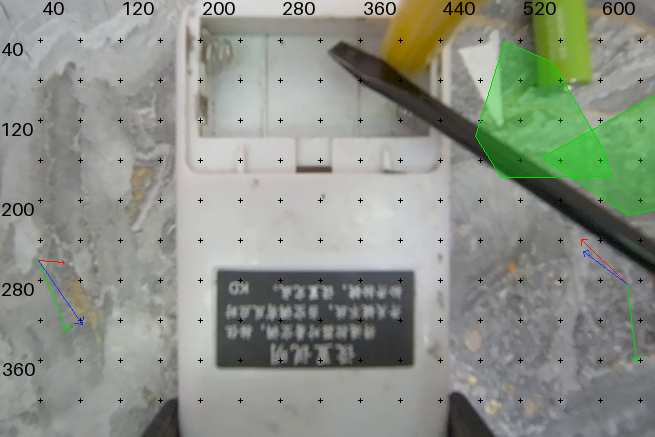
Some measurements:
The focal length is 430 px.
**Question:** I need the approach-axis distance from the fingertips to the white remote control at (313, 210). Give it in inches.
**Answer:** 0.3 in

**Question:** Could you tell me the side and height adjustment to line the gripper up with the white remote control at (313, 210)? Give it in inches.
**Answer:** right 0.0 in, up 1.8 in

